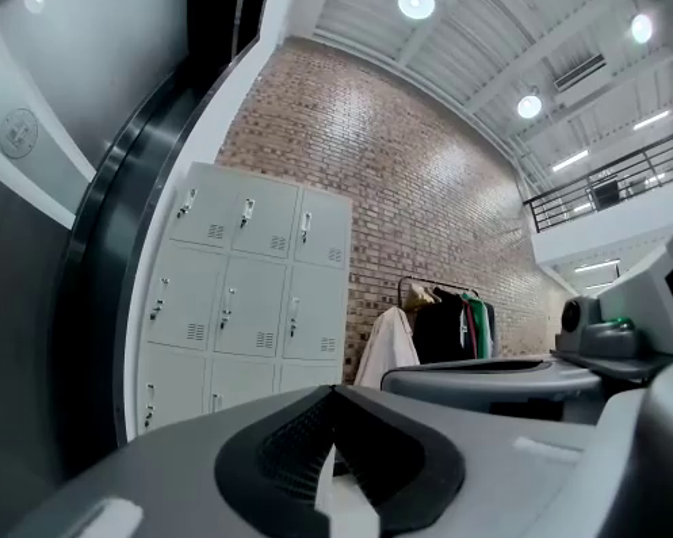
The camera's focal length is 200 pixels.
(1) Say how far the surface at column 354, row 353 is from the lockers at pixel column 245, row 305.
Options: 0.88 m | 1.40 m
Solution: 0.88 m
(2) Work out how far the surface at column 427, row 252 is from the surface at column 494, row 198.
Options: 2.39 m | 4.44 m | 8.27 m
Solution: 2.39 m
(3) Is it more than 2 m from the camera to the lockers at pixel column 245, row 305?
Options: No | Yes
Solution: No
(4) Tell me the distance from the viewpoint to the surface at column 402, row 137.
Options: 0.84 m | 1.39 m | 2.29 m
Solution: 2.29 m
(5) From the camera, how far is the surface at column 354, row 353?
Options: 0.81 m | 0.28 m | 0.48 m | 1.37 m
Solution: 1.37 m
